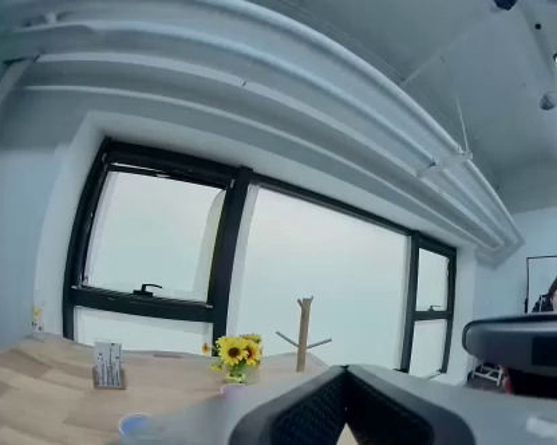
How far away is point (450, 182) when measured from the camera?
118.1 centimetres

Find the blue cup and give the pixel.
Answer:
[131,424]

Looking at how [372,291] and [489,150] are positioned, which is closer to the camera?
[372,291]

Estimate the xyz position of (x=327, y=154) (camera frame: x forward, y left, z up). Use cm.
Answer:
(125.9, -29.0, 43.6)

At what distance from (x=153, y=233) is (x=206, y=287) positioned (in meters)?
0.45

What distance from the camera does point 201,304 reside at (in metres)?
1.11

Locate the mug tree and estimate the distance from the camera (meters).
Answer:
(303, 334), 0.438 meters

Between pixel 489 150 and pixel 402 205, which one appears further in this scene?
pixel 489 150

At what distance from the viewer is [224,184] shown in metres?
1.31

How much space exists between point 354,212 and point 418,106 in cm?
89.9

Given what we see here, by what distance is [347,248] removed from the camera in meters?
1.52

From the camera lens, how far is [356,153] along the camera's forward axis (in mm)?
1303

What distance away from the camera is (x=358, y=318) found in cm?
140.6

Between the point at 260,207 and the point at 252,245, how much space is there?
0.872 ft

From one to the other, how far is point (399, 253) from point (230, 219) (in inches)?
59.51

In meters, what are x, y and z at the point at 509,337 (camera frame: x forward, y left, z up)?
(0.055, -0.131, -0.062)

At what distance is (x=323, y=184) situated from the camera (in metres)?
1.35

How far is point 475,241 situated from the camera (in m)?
1.68

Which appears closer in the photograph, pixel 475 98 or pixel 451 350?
pixel 475 98
